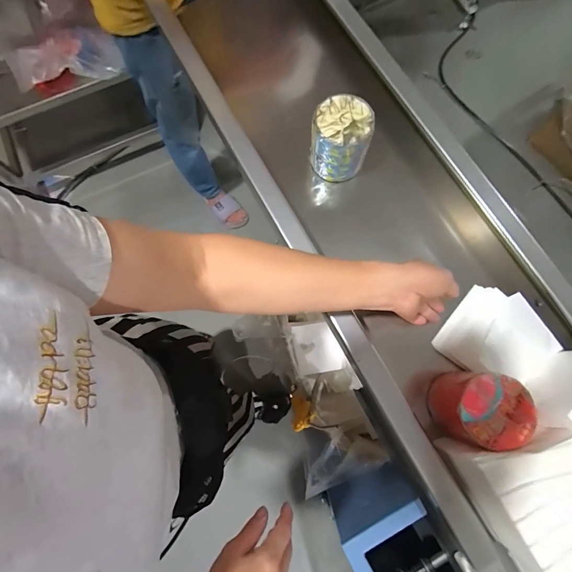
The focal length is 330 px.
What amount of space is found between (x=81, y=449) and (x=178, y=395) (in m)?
0.275

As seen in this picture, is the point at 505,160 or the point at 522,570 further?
the point at 505,160

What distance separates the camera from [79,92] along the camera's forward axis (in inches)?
45.51

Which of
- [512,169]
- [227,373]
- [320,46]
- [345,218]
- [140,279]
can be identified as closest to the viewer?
[140,279]

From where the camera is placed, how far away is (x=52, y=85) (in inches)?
43.59

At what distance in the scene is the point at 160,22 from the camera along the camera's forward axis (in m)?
0.650

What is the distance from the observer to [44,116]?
1.215 metres

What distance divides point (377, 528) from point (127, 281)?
530 millimetres

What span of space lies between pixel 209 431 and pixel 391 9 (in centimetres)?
216.1

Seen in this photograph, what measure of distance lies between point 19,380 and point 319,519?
1310mm

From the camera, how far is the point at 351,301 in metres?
0.353

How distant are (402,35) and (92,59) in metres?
1.559

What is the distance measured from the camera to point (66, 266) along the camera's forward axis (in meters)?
0.202

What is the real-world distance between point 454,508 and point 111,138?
1.720 meters

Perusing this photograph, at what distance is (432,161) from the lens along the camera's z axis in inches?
33.27

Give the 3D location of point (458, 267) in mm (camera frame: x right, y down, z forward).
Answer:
(482, -50, 916)

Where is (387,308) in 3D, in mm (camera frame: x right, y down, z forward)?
(115, 26, 370)

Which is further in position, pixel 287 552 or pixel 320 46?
pixel 320 46

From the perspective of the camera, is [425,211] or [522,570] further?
[425,211]

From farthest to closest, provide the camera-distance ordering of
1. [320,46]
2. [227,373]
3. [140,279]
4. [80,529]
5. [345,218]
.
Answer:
[227,373] → [345,218] → [320,46] → [140,279] → [80,529]

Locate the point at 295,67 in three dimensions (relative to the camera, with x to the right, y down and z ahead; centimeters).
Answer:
(2.5, -57.3, 86.0)

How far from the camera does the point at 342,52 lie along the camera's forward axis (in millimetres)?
851

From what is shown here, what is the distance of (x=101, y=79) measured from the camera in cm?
115.2
